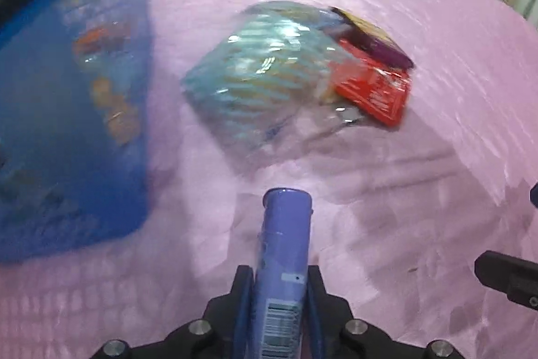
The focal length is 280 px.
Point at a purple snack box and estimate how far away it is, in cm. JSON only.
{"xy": [281, 258], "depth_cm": 9.7}
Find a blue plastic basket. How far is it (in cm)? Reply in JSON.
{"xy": [39, 110], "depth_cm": 5.9}
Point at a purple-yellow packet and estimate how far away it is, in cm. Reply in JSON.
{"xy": [369, 36], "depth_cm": 17.1}
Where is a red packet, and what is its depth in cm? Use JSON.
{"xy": [378, 91], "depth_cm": 16.1}
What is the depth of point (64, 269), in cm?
11.2
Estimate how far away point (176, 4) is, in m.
0.233
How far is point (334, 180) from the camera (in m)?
0.140
